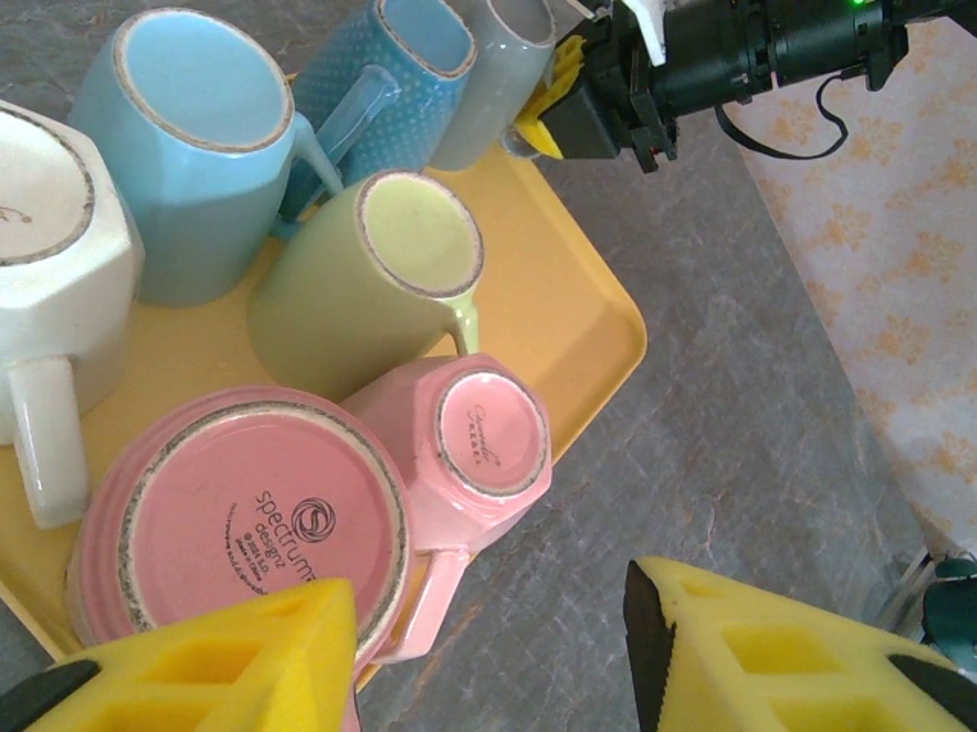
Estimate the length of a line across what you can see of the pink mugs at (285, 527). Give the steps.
Actual size ≈ 8.1 cm
Edge pixels: (90, 505), (408, 541)
Size in pixels = √((408 - 90)² + (541 - 505)²) = 320 px
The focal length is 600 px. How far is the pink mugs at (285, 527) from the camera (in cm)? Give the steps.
Distance = focal length · actual size / size in pixels = 600 · 8.1 / 320 = 15.2 cm
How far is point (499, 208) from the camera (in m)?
0.417
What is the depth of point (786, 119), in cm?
71.9
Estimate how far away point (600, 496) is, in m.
0.385
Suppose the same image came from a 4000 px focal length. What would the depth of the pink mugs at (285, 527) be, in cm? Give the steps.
Distance = focal length · actual size / size in pixels = 4000 · 8.1 / 320 = 101.2 cm
